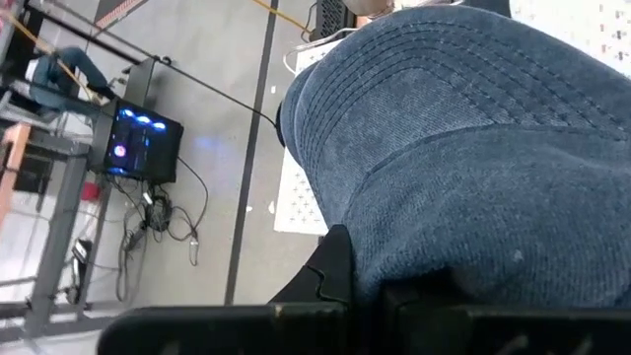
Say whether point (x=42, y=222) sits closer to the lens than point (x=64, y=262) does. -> No
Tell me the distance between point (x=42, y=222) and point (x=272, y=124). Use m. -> Roughly 1.95 meters
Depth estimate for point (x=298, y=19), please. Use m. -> Roughly 1.91 meters
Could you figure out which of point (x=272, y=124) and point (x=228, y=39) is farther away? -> Point (x=228, y=39)
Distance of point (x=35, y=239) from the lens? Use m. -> Roughly 2.37 meters
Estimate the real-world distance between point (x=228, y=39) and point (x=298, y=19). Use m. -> Roughly 0.67 meters
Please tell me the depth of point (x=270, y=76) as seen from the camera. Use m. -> Roughly 1.95 meters
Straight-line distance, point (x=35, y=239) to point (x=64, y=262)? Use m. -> Roughly 0.61 meters
